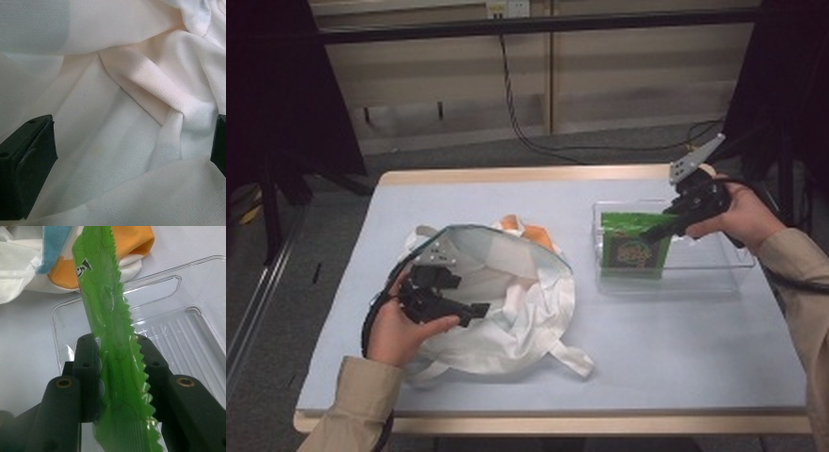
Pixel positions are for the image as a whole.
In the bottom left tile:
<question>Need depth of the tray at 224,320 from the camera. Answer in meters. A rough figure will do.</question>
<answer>Its depth is about 0.24 meters.</answer>
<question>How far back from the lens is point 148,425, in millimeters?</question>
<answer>I'd say 63 millimeters.</answer>
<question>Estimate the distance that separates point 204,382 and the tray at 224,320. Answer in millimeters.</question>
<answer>Approximately 76 millimeters.</answer>
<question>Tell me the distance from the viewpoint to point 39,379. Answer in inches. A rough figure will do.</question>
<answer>9 inches.</answer>
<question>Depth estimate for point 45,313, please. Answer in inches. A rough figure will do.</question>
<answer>It's roughly 10 inches from the lens.</answer>
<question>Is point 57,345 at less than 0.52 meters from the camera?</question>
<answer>Yes.</answer>
